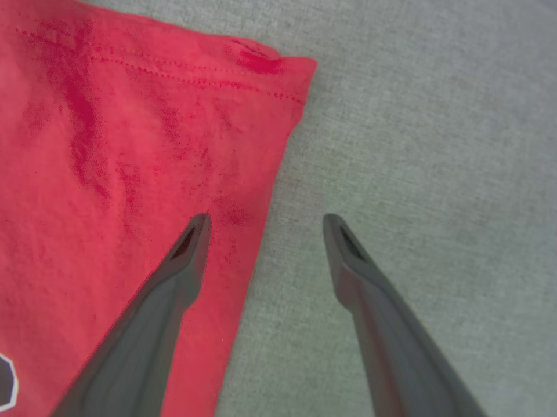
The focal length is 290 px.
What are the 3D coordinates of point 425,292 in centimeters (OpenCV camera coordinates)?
(7.5, 4.3, 14.8)

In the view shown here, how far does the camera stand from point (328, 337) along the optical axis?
143mm

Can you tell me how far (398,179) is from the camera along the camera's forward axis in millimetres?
137

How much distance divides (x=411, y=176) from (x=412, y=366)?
97 mm

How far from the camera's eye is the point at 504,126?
14.4 centimetres

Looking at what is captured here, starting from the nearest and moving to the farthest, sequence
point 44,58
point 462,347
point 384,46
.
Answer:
1. point 44,58
2. point 384,46
3. point 462,347

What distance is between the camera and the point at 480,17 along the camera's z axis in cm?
13.7

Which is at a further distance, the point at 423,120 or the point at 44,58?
the point at 423,120

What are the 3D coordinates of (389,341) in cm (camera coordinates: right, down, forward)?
(2.5, 3.1, 6.6)

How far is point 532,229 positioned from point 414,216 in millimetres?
71

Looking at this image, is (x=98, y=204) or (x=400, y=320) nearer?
(x=400, y=320)

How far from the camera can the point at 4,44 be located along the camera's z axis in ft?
0.329

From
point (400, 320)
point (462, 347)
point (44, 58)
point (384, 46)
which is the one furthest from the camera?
point (462, 347)

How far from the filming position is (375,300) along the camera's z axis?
0.075 metres

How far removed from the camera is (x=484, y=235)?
14.8 cm

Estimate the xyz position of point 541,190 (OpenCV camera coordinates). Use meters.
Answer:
(0.138, -0.009, 0.151)

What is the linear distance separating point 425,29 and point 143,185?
147 mm

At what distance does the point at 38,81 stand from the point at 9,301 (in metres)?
0.094

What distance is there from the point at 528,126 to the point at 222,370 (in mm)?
198

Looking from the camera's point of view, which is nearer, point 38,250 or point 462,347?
point 38,250

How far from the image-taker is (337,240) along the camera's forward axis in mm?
95

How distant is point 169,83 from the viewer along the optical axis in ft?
0.376

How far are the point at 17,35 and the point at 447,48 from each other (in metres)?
0.188
